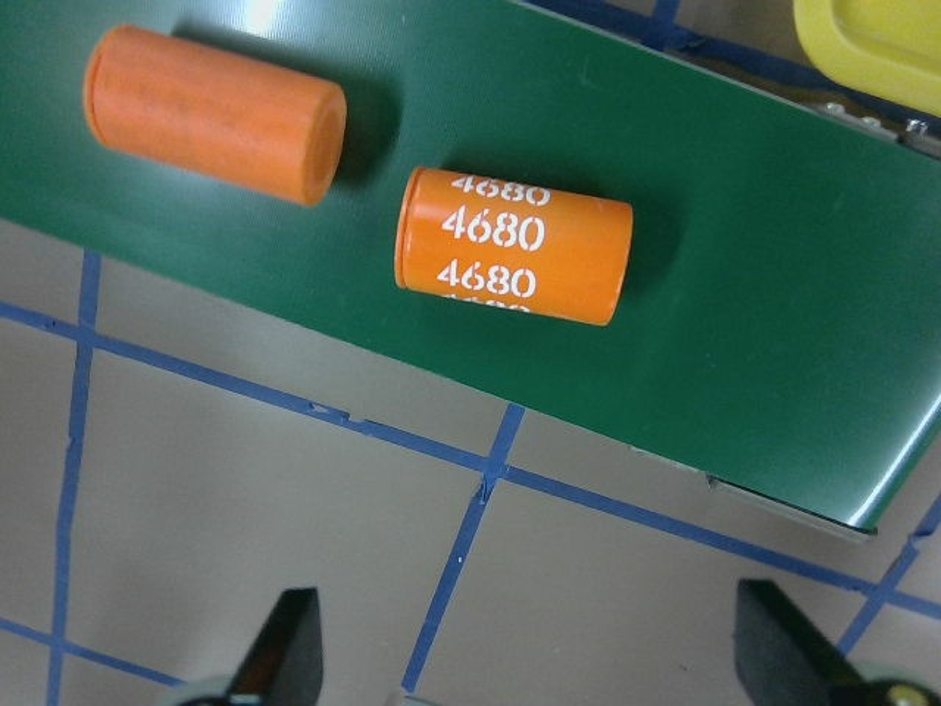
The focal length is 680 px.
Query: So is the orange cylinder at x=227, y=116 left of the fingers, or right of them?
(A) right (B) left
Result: B
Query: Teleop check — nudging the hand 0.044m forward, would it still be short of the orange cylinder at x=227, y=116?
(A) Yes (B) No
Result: A
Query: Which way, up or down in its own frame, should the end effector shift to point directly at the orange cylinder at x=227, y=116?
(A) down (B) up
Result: B
